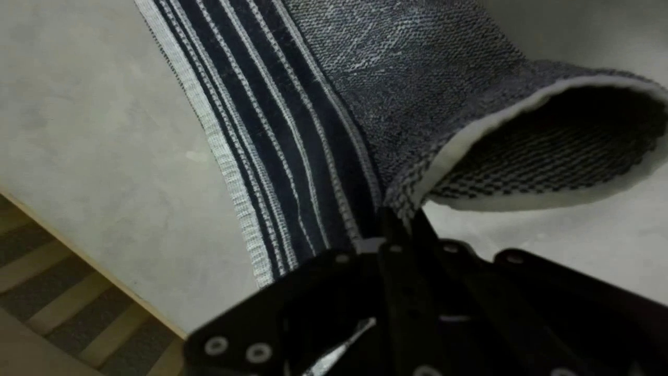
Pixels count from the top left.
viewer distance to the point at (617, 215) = 32 centimeters
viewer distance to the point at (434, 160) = 16 centimeters
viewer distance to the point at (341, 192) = 19 centimeters
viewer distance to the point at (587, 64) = 30 centimeters
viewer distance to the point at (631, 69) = 30 centimeters
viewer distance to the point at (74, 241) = 39 centimeters
